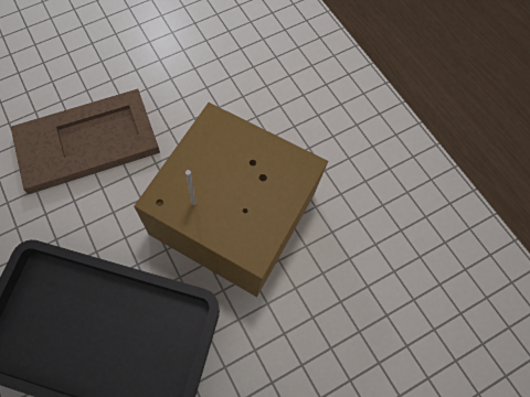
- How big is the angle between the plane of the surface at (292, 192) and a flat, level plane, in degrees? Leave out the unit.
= 0
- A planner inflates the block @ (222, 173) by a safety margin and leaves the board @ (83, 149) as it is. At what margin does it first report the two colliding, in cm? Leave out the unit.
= 4.2
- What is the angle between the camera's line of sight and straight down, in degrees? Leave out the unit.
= 23
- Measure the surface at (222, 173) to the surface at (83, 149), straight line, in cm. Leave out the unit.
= 18.1
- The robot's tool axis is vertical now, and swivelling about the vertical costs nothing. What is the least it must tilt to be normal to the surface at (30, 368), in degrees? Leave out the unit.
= 0
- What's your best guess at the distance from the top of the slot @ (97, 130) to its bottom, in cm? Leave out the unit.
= 0.7
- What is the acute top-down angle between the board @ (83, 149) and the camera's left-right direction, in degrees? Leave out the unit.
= 22
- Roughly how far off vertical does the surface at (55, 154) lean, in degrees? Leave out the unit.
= 89
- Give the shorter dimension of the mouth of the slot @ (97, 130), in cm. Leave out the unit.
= 4.1
